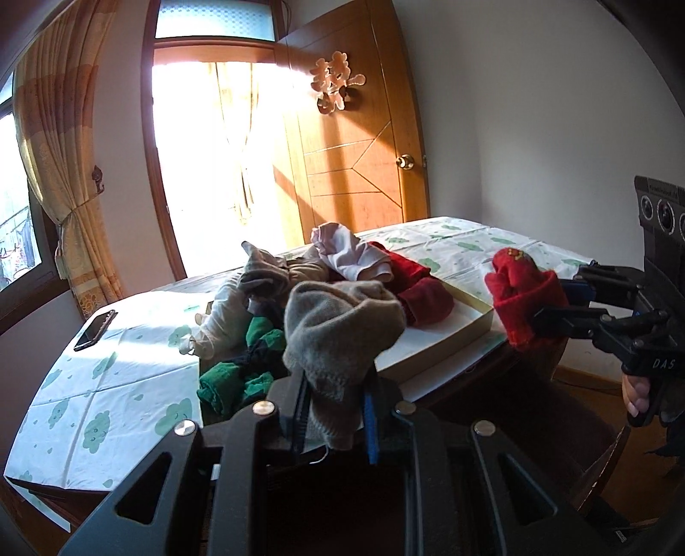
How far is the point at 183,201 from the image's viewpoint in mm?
2167

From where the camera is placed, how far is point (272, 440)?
6.8 cm

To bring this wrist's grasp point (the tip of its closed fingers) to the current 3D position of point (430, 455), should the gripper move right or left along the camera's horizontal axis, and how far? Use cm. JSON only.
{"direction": "right", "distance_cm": 2.5}

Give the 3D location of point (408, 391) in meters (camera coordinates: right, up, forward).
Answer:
(0.064, -0.085, 0.215)

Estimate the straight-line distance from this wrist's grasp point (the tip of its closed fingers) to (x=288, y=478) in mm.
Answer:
123

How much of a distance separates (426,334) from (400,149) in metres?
1.013

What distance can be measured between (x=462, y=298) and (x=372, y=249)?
5.53 inches

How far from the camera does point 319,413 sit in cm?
9.9

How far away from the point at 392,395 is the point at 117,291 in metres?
1.240

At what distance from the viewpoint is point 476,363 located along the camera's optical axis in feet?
0.751

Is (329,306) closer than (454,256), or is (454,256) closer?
(329,306)

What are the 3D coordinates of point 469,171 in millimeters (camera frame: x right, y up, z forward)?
(567, 529, 924)

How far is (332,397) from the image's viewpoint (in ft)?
0.315

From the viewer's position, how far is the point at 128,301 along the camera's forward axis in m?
0.553

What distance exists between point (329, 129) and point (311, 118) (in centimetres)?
15.1

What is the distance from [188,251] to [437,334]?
8.680 feet

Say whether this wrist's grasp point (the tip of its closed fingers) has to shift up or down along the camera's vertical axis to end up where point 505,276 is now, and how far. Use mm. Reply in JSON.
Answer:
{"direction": "up", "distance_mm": 50}

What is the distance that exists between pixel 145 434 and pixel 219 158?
9.224 ft

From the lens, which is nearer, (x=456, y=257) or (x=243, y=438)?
(x=243, y=438)

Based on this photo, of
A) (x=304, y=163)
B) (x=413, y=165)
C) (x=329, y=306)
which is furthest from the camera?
(x=304, y=163)

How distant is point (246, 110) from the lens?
212.1cm

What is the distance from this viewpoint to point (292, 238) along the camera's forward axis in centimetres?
174.4

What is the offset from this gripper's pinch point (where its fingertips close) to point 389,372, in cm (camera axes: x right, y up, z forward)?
(4.6, -3.1, 8.3)

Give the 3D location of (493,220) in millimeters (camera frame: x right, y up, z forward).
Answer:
(665, 320, 936)

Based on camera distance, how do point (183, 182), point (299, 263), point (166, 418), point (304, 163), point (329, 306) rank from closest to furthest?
1. point (329, 306)
2. point (166, 418)
3. point (299, 263)
4. point (304, 163)
5. point (183, 182)

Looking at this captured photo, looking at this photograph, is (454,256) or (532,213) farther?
(532,213)

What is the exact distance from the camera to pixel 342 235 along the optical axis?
0.388m
